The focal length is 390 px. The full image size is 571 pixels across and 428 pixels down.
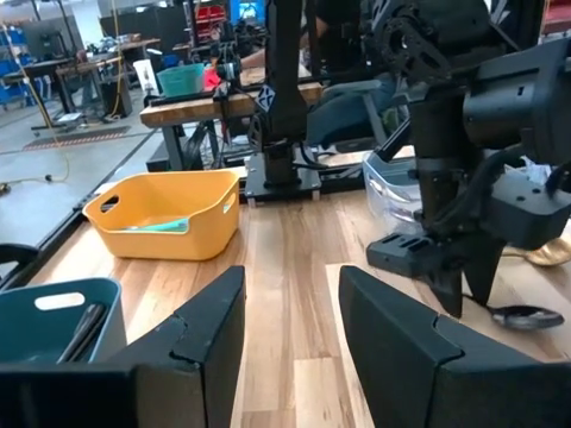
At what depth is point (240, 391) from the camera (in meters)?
0.328

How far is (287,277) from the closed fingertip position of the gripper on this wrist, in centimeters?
36.0

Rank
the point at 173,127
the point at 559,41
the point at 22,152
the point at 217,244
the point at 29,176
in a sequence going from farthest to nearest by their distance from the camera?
the point at 22,152 > the point at 29,176 > the point at 173,127 > the point at 217,244 > the point at 559,41

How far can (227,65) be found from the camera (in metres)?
1.623

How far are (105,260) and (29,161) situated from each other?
14.377 feet

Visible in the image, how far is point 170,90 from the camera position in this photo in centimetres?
180.3

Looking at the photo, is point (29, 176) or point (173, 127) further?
point (29, 176)

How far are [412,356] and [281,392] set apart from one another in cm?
28.6

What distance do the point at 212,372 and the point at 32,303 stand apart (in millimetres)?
382

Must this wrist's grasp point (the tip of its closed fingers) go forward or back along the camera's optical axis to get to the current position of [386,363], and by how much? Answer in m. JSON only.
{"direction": "back", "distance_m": 0.032}

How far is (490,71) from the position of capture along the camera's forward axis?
0.282 m

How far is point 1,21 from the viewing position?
448.2 centimetres

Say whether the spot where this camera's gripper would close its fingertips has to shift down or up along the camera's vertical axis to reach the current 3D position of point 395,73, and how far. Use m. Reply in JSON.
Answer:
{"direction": "up", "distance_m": 0.139}

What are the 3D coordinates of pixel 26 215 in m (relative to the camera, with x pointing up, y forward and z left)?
(-0.013, 2.885, 2.032)

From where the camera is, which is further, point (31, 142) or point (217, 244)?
point (31, 142)

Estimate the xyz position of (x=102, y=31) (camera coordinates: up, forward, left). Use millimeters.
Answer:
(2301, 4702, 2300)

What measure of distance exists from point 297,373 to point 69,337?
0.233 metres

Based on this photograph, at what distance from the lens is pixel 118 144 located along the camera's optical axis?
4.235 meters

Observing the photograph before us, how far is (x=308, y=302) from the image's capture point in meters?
0.422

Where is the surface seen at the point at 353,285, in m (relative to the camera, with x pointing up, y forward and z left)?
(-0.017, 0.094, -0.016)

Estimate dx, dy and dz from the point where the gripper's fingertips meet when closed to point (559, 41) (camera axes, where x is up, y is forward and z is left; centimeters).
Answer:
(12.8, 14.0, -16.7)

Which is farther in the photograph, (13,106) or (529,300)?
(13,106)

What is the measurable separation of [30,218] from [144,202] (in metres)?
2.794

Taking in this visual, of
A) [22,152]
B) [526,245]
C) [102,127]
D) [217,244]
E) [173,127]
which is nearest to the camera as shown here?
[526,245]

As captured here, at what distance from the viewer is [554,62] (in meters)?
0.247

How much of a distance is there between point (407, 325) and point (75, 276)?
1.796ft

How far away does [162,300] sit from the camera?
45.0 cm
